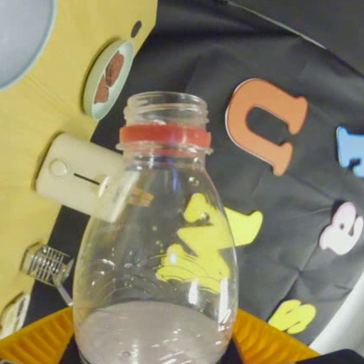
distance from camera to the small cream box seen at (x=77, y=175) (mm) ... 435
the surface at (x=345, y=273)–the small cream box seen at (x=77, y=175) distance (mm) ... 1259
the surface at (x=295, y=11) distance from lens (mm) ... 750
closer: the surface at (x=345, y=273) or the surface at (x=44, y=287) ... surface at (x=44, y=287)
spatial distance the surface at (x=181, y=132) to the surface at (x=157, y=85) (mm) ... 779
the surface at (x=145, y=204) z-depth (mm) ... 85
